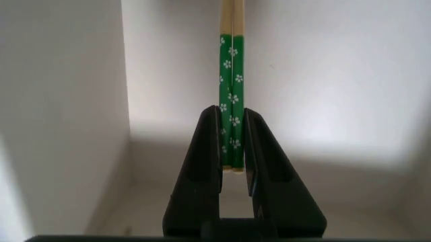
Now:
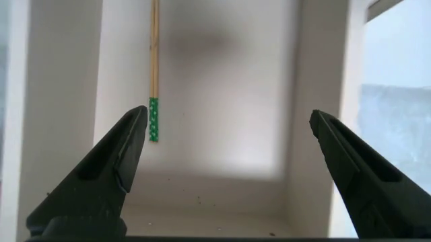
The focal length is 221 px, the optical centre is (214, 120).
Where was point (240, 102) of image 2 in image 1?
[383, 48]
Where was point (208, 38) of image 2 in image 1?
out of view
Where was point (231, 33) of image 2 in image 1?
out of view
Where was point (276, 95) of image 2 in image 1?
out of view
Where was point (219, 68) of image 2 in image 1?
out of view
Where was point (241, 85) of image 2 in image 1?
[397, 13]
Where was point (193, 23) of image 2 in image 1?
out of view
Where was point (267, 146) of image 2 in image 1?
[405, 124]
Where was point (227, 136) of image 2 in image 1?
[342, 105]
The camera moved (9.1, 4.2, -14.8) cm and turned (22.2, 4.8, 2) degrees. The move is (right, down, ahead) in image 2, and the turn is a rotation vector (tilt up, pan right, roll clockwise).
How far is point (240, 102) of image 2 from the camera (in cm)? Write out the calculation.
In image 1: (383, 48)
Lens distortion: small
Corrected for the turn = (383, 48) rotated by (-22.2, -4.8, -2) degrees = (347, 133)
Disparity in x = 347 − 240 = 107 px
Pixels from centre = 347 − 214 = 133 px
Depth = (focal length × move right − pixels from centre × move ahead) / disparity = (221 × 9.1 − 133 × (-14.8)) / 107 = (2011.1 − (-1968.4)) / 107 = 3979.5 / 107 = 37.2 cm
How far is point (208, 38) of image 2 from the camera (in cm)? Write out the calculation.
In image 1: out of view, so can't triangulate
Estimated depth ≈ 35.8 cm
